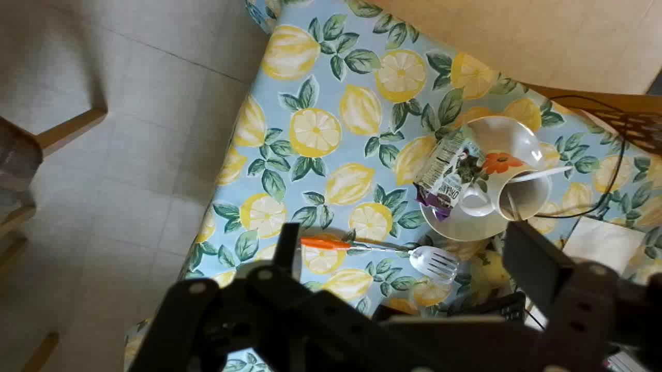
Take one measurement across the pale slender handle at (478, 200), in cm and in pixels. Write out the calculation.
Actual size: about 4.3 cm
Edges: (468, 214), (485, 193)
Size in the image = sqrt((485 - 468)^2 + (214 - 193)^2) = 27 px
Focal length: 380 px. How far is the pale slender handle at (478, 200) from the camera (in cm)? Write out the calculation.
Distance from the camera = focal length * actual size / size in the image = 380 * 4.3 / 27 = 60.5 cm
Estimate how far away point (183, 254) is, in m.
1.479
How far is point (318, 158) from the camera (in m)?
0.580
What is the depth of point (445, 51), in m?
0.550
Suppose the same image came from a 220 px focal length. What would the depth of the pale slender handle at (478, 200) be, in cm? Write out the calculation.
Distance from the camera = focal length * actual size / size in the image = 220 * 4.3 / 27 = 35.0 cm
